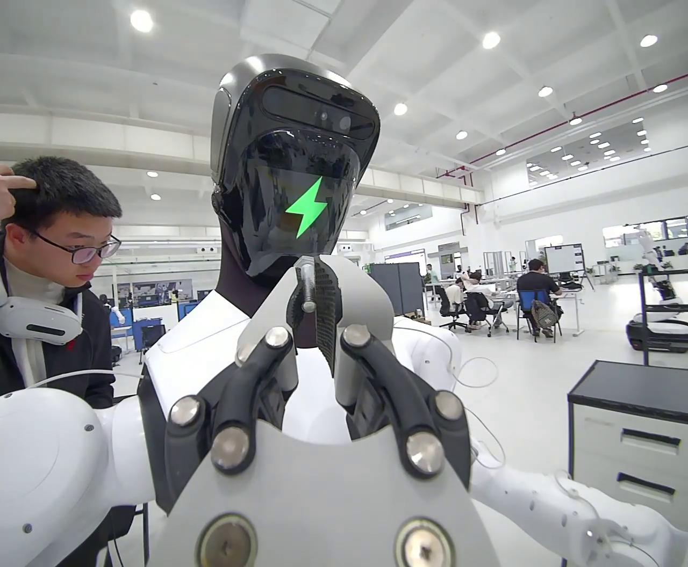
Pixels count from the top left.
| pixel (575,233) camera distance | 5.09 metres |
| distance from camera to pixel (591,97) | 4.02 metres |
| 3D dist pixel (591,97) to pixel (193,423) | 6.85 metres |
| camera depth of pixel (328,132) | 0.24 metres |
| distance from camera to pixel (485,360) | 3.47 metres |
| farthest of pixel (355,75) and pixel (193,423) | Pixel (355,75) |
